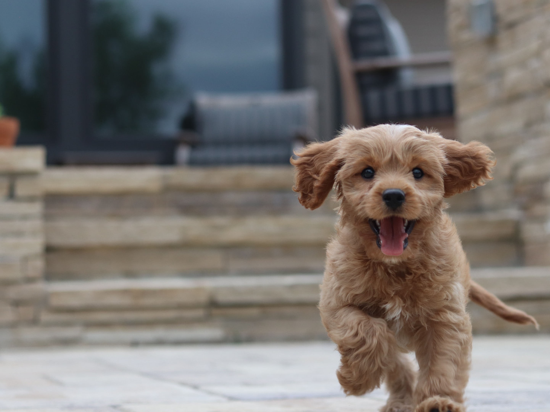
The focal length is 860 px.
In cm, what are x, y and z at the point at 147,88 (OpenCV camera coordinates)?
(-137, -126, 923)

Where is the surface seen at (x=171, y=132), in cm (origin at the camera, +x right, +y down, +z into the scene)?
(-111, -78, 919)

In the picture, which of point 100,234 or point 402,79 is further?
point 402,79

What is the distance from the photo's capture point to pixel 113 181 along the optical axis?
6082 millimetres

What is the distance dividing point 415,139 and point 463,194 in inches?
172

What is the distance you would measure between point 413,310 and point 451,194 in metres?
0.37

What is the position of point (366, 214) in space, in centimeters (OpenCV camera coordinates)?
(25, 2, 234)

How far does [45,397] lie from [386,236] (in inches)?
58.9

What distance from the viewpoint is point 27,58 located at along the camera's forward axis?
868 cm

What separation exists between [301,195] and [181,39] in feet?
23.1

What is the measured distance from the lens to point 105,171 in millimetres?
6100

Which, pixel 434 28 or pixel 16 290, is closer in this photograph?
pixel 16 290

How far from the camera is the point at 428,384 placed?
2.40m

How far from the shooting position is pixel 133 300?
515 centimetres

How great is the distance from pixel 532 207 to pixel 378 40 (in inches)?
130

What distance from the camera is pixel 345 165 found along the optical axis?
244 centimetres

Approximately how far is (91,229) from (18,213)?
1.69ft

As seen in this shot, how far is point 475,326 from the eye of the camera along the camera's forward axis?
5.42 metres

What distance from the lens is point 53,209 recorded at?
6.04 m

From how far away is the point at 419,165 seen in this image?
7.83ft

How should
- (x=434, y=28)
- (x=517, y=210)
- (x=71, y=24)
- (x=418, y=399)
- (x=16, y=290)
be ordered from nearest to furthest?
(x=418, y=399) < (x=16, y=290) < (x=517, y=210) < (x=71, y=24) < (x=434, y=28)

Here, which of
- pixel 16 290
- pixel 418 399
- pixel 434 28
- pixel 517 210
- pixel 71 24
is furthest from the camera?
pixel 434 28
